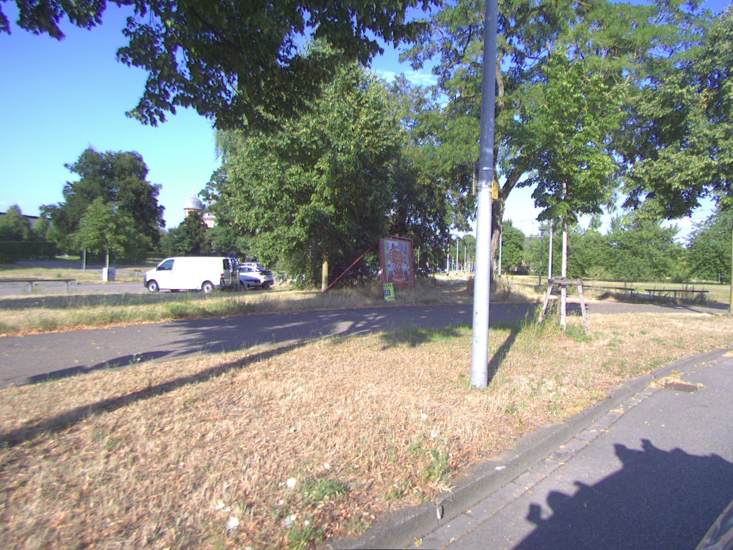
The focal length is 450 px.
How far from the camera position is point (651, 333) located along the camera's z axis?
10460mm

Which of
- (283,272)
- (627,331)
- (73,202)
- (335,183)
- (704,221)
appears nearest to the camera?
(627,331)

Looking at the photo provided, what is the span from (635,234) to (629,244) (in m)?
2.96

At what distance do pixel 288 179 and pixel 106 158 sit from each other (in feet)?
210

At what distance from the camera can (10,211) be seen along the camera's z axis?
80.6 m

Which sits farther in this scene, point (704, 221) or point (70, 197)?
point (70, 197)

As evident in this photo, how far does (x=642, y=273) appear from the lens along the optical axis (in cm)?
5819

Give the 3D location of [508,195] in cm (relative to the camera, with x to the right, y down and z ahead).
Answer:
(712, -380, 2237)

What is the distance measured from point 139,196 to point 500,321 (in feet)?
222

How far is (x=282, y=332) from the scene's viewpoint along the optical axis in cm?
918

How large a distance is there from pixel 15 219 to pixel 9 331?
296 ft

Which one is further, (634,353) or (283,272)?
(283,272)

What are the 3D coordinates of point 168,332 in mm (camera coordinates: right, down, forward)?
(-3657, 1018, 8623)

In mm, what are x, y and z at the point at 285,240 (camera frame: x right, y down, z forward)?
(-2778, -1136, 15878)

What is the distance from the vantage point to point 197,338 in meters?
8.10

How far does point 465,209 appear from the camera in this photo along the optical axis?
23.4 m

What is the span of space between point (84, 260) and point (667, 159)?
50.8 metres

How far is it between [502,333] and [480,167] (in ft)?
15.5

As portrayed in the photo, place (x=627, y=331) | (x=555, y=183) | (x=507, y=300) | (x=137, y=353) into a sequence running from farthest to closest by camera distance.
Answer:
(x=507, y=300) > (x=627, y=331) > (x=555, y=183) > (x=137, y=353)

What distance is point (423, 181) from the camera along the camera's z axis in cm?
2205

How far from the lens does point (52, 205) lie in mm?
65305

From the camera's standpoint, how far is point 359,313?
12518 millimetres

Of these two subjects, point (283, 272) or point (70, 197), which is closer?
point (283, 272)
